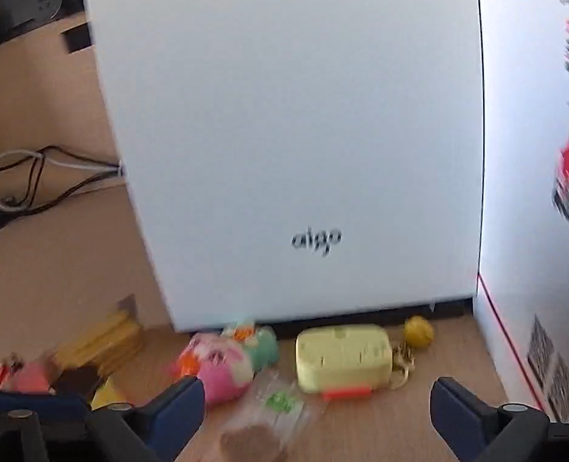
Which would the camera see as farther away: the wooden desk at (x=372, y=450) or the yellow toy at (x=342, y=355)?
the yellow toy
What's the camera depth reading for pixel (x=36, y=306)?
43.6 cm
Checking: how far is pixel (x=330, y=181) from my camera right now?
26.6 cm
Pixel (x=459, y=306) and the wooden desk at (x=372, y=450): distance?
13.4 cm
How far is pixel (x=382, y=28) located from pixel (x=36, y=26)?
63.3 cm
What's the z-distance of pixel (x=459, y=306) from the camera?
31.5 cm
